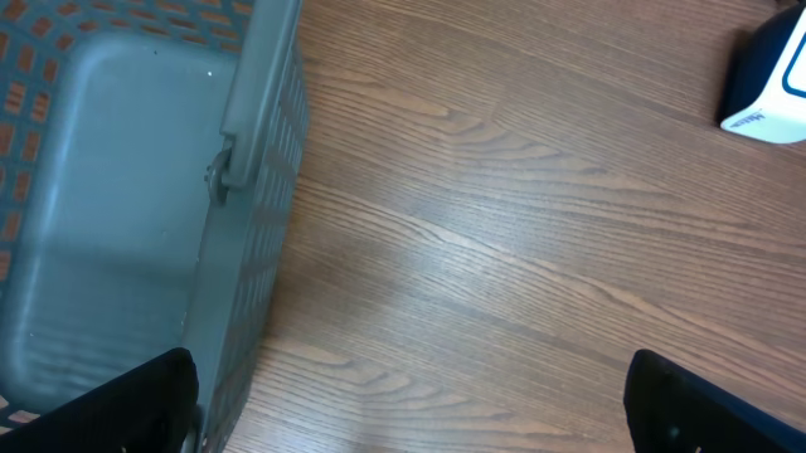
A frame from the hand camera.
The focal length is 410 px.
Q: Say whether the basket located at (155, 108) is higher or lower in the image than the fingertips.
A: higher
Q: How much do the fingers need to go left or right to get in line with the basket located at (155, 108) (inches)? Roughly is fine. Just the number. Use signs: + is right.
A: -10
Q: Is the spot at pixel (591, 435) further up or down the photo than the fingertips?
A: down
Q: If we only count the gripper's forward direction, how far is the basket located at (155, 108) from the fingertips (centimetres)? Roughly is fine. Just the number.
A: 34
